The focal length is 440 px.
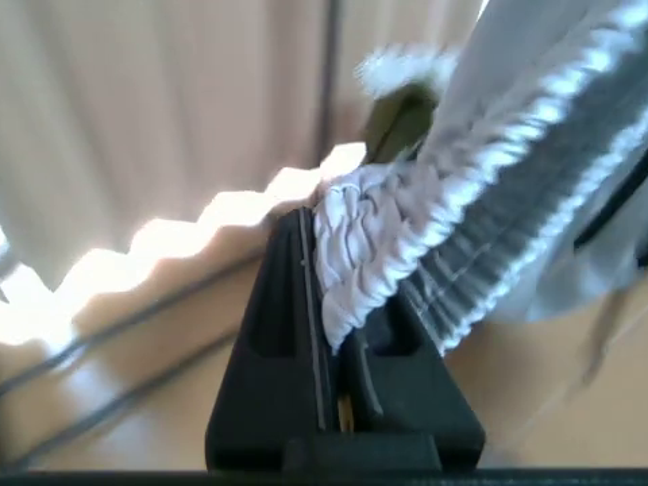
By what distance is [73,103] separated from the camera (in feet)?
2.29

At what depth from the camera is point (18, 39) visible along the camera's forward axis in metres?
0.59

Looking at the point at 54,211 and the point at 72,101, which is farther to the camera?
the point at 54,211

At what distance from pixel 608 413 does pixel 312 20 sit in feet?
3.16

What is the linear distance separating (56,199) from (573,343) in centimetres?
107.9

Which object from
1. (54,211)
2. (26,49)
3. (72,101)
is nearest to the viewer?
(26,49)

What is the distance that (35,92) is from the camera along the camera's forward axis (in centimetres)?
64.7

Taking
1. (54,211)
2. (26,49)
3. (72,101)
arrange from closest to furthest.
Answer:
(26,49)
(72,101)
(54,211)

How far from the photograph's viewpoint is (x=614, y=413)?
874 mm

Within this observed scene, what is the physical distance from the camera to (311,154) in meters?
1.16

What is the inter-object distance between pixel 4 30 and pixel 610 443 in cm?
120.0

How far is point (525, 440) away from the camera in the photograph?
0.82 metres

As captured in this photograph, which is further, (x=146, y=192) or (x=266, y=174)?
(x=266, y=174)

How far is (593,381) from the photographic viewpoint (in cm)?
90.8

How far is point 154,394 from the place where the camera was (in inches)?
31.66

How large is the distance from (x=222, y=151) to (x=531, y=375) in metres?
0.79

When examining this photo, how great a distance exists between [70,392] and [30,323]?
0.20 metres

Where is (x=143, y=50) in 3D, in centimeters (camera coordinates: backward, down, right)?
(-71.5, -32.7, -30.6)

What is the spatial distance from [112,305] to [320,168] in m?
0.64

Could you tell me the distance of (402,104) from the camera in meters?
0.63

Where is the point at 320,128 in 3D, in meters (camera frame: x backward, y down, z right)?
(-1.129, -0.294, -0.012)

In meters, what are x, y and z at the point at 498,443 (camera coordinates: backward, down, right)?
(-0.814, 0.359, 0.310)
